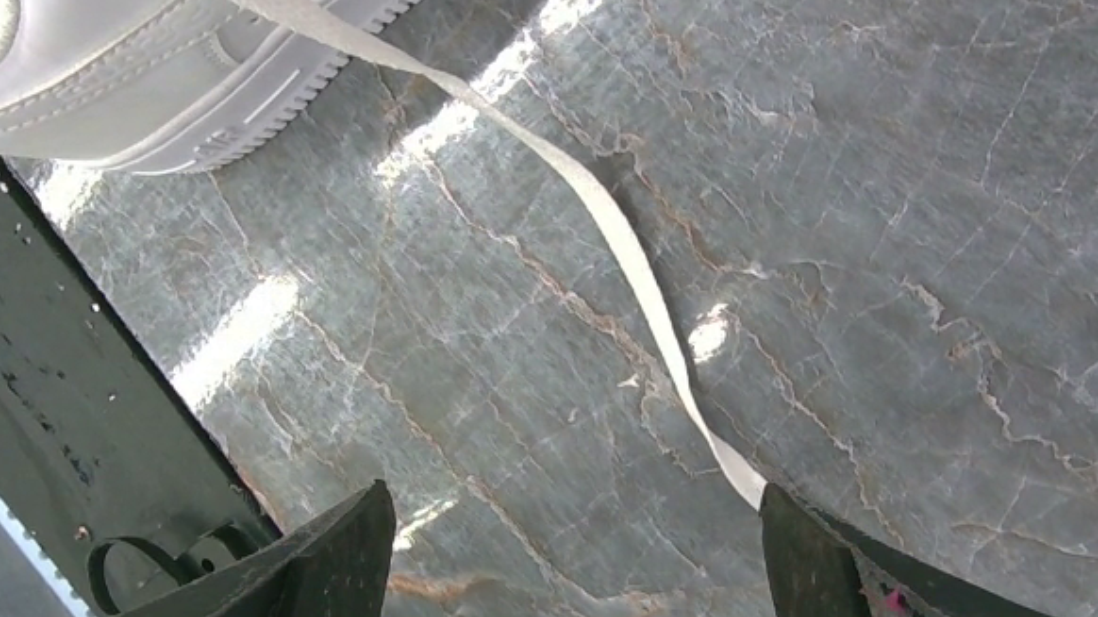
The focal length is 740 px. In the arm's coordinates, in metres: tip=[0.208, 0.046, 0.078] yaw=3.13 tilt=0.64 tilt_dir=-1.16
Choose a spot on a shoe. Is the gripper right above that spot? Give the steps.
Shoe: at (121, 68)
Where the gripper would land: (650, 410)
Gap right in the image ≈ -0.101 m
Gap up in the image ≈ 0.087 m
Image right, in the arm's axes = (cos(yaw), sin(yaw)) = (cos(3.13), sin(3.13)) = (-1.000, 0.012)
Image up, in the arm's axes = (-sin(yaw), cos(yaw)) = (-0.012, -1.000)
Move = gap right × image right + gap up × image up = -0.101 × (-1.000, 0.012) + 0.087 × (-0.012, -1.000) = (0.100, -0.088) m
Goal = tip + move = (0.208, 0.046) + (0.100, -0.088) = (0.308, -0.042) m
Length of the move = √(0.100² + (-0.088)²) = 0.133 m
Lined up (within 0.02 m)? 0.133 ≥ 0.02, so no
